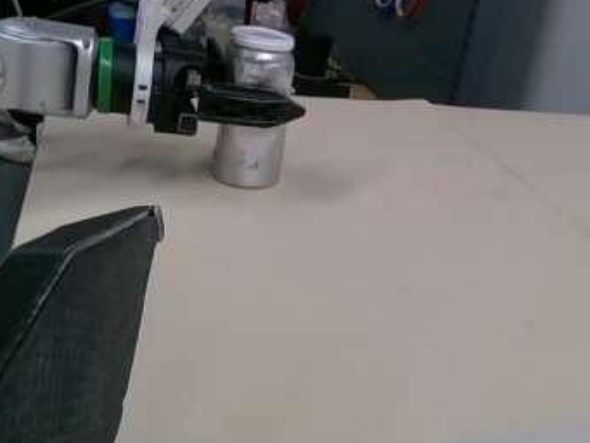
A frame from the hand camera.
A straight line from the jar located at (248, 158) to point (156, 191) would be 8.1 centimeters long.
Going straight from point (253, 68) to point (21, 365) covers 43.5 centimeters.
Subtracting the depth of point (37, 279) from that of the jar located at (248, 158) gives 44.7 centimeters.
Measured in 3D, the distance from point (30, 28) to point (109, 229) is 41.4 centimeters.
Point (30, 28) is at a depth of 45.5 centimeters.
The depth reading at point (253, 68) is 48.1 centimeters.
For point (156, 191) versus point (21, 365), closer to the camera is point (21, 365).
